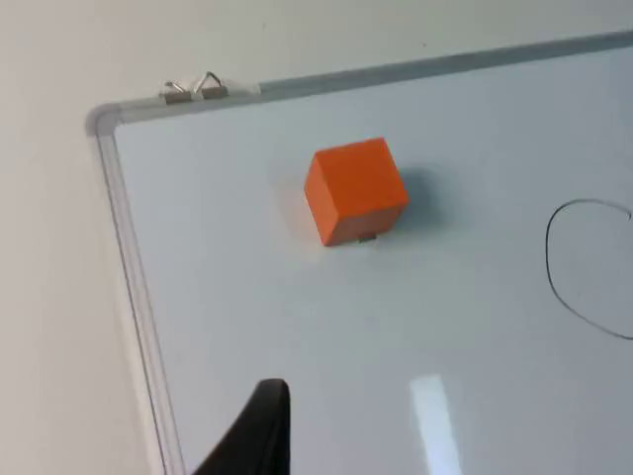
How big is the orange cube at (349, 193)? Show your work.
True span: about 7.0 cm
Edge pixels: (307, 203), (402, 181)
Span in the image = sqrt((402 - 307)^2 + (203 - 181)^2) = 98 px
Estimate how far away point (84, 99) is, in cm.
44.5
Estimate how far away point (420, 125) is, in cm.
48.6
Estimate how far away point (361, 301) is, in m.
0.41
